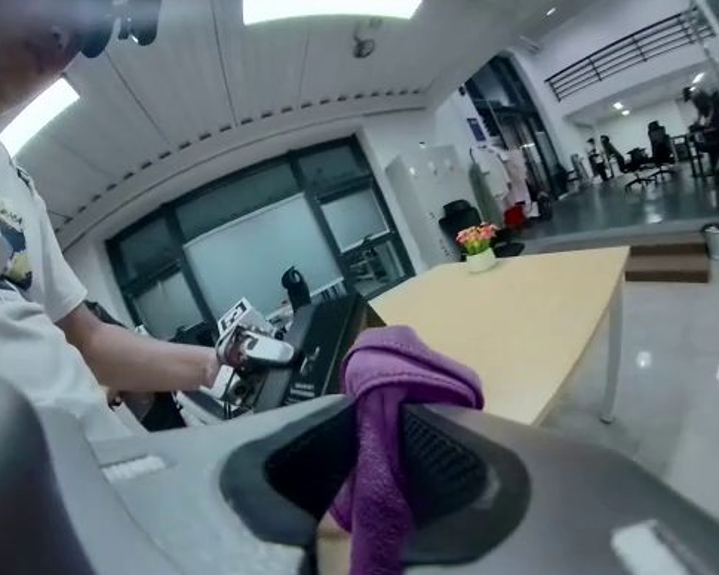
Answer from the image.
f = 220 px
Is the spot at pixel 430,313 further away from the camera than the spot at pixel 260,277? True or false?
false
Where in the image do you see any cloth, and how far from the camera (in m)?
395,434, 0.09 meters
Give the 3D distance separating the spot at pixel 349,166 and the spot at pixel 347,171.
It comes to 0.07 meters.
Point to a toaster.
I can't answer that: there isn't a toaster in the photo.
